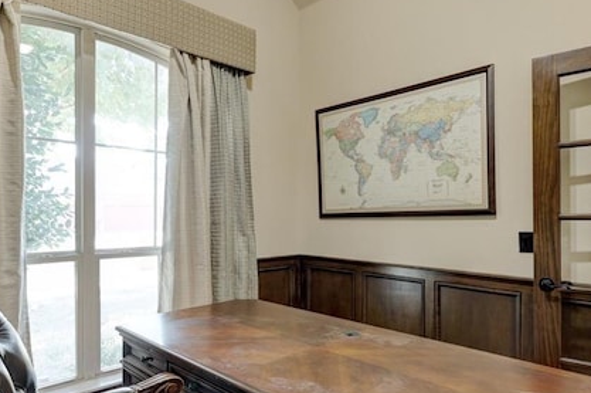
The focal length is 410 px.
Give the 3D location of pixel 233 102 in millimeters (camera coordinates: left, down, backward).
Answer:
(458, -667, -2976)

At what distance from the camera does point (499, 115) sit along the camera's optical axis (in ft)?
8.08

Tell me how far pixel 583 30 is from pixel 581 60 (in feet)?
0.74

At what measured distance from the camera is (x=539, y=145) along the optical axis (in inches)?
86.6

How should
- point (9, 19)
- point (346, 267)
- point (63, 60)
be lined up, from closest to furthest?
point (9, 19), point (63, 60), point (346, 267)

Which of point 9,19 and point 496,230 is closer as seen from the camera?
point 9,19

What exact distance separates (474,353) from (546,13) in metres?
1.88

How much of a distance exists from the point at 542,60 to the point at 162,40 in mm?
2130

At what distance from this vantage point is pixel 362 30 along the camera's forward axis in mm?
3139

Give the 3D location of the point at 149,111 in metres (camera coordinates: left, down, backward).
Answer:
(0.97, -0.56, -2.70)

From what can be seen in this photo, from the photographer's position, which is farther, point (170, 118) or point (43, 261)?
point (170, 118)

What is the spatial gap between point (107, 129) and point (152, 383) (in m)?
1.66

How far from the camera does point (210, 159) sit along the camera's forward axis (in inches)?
111

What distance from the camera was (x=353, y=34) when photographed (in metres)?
3.19

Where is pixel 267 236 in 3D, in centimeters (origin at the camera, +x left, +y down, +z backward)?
(24, 32, -326)

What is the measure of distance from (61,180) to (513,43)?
266 cm

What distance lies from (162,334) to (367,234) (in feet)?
5.75

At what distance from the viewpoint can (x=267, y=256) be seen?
325 cm

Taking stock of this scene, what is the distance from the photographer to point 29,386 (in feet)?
3.99

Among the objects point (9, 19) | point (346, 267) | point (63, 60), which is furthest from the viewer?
point (346, 267)

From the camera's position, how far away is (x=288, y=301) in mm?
3360

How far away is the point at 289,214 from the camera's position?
346cm

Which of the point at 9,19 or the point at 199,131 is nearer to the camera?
the point at 9,19
